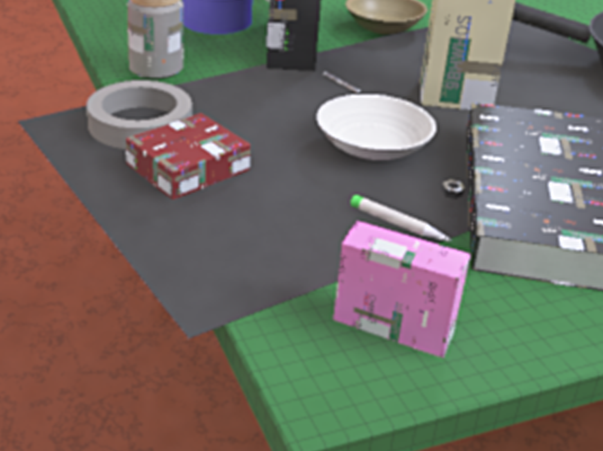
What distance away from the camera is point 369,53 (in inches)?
39.91

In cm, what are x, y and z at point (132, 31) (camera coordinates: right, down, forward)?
(-18.5, -21.2, 88.6)

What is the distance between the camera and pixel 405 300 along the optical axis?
0.577 meters

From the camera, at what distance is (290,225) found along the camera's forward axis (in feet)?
2.305

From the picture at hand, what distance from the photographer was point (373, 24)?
1.039 meters

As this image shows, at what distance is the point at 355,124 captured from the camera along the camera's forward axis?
2.771ft

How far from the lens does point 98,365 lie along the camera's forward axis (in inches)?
57.50

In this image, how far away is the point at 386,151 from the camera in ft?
2.514

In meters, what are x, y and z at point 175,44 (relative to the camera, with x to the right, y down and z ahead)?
(-0.139, -0.200, 0.898)

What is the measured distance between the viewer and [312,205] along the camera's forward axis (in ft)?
2.393

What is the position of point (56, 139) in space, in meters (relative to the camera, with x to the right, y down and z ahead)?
(-0.239, -0.083, 0.790)

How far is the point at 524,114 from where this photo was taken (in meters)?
0.827
